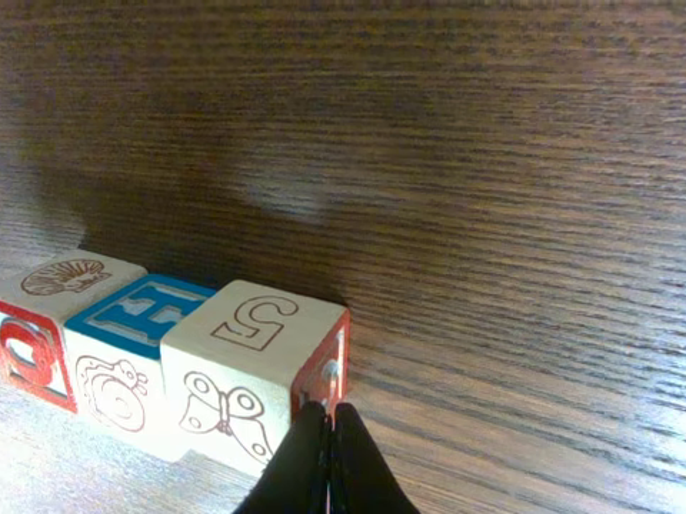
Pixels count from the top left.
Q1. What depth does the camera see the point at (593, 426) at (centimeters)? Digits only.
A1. 9.8

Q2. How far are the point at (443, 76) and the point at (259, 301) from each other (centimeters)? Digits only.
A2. 6.2

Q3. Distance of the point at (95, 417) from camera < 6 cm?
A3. nope

